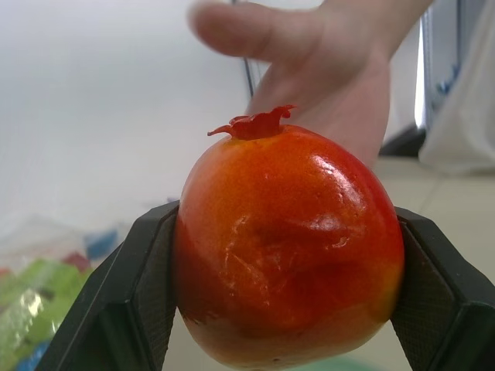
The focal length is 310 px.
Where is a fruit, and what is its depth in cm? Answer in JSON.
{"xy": [289, 249], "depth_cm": 6.8}
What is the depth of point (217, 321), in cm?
7.2
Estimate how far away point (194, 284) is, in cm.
7.4
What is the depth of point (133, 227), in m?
0.078
